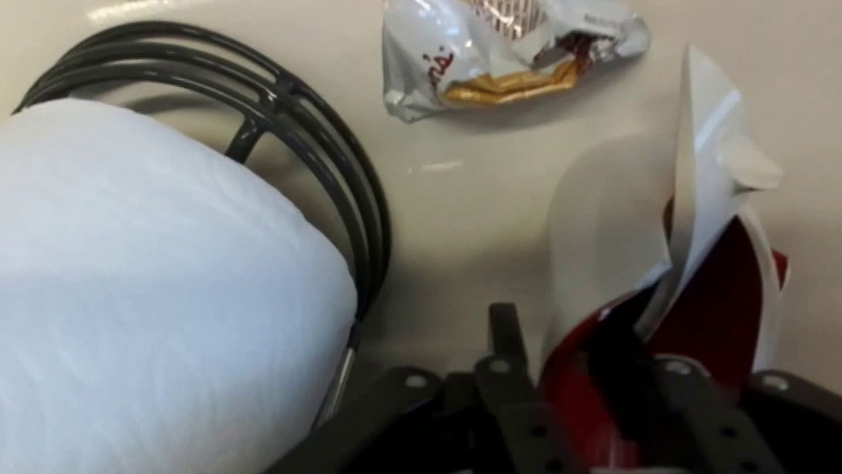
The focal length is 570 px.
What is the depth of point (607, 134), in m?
0.229
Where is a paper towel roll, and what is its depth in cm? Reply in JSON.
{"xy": [126, 328], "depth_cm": 13.1}
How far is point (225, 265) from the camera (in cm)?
16.4
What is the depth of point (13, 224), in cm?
13.3
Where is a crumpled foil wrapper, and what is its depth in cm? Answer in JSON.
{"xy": [507, 59], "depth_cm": 19.1}
